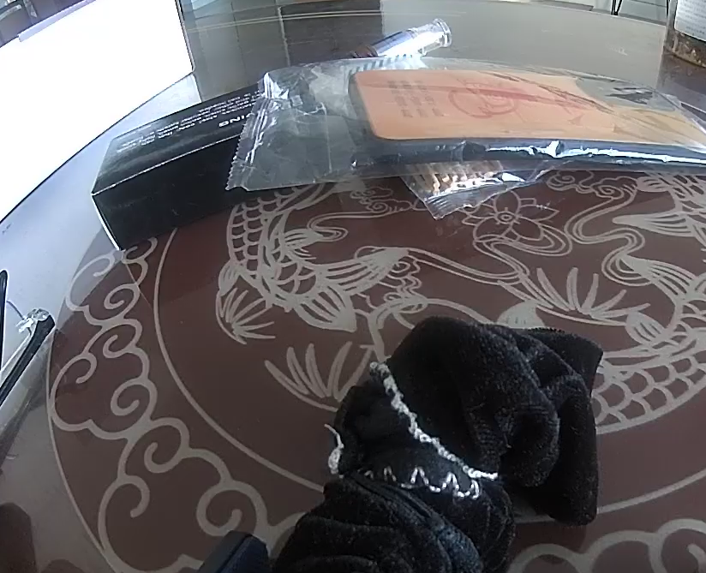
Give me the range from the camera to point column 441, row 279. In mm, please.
171
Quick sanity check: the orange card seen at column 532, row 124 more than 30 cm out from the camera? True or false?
False
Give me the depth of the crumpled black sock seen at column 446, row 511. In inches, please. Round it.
3
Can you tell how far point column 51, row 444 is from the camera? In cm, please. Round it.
16
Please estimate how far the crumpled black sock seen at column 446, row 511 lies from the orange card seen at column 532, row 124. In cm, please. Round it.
15
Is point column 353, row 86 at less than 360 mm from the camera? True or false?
True
